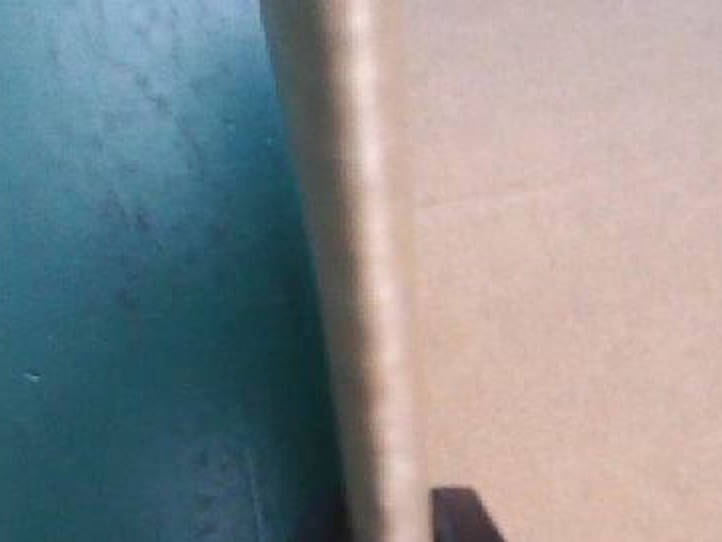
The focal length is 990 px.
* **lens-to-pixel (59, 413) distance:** 23.2cm
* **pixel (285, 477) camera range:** 24.2cm
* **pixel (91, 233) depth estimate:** 23.2cm
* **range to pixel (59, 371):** 23.1cm
